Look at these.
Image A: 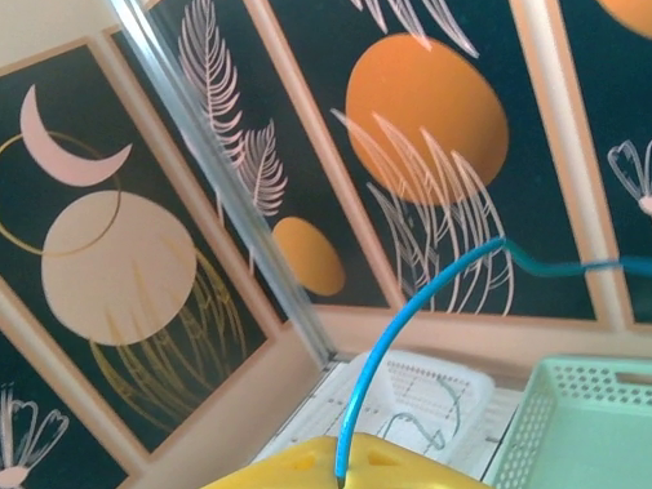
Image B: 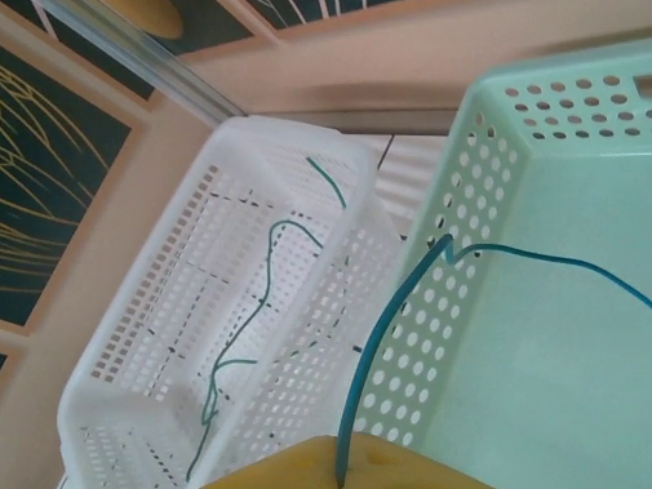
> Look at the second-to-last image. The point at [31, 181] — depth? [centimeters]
Estimated at 75.3 centimetres.
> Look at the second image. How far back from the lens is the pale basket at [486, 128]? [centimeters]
That's 33.6 centimetres.
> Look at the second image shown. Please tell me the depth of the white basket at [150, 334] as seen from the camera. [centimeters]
Depth: 53.8 centimetres.
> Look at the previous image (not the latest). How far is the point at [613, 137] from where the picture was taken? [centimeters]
The camera is 52.1 centimetres from the point at [613, 137].
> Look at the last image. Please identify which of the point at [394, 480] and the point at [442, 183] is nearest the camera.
Going with the point at [394, 480].
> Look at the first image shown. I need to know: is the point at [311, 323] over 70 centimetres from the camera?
Yes
